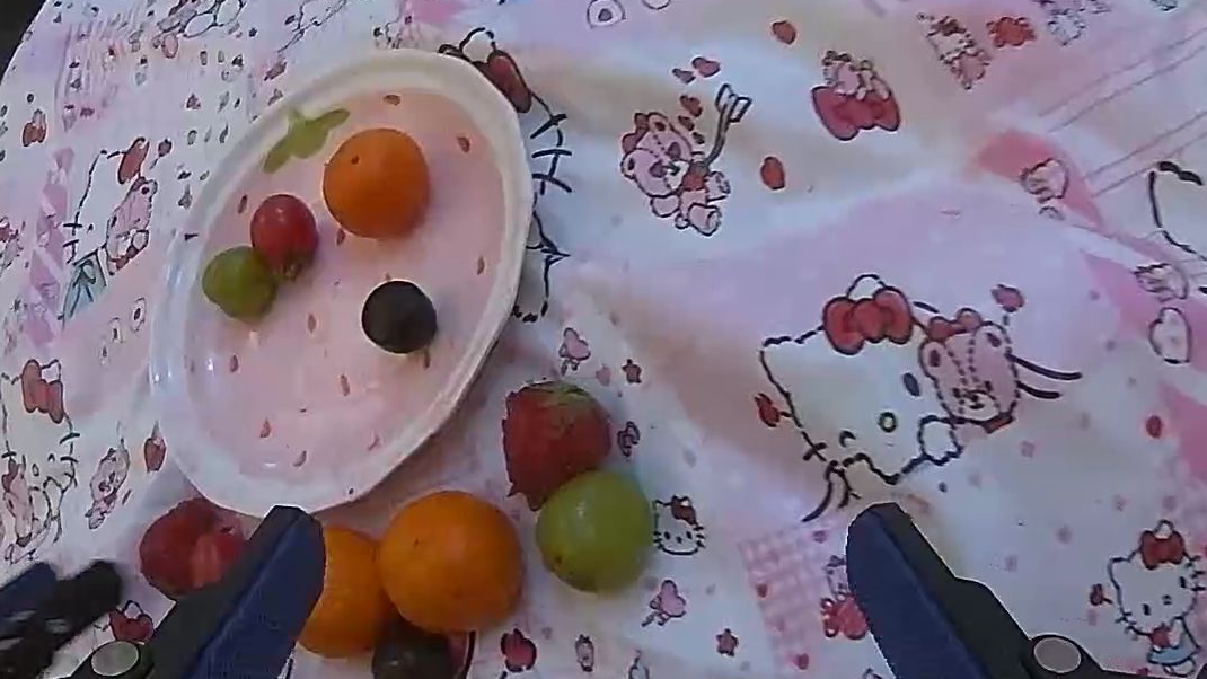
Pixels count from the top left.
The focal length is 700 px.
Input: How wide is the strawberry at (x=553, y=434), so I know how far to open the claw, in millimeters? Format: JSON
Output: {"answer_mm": 32}
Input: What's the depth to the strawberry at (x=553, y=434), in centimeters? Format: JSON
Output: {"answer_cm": 18.7}
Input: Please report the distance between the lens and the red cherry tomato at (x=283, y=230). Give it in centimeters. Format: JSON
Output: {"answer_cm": 27.2}
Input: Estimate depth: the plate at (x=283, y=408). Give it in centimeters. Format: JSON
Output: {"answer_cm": 26.5}
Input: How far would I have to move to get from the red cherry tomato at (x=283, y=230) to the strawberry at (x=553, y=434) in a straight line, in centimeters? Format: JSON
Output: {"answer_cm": 16.1}
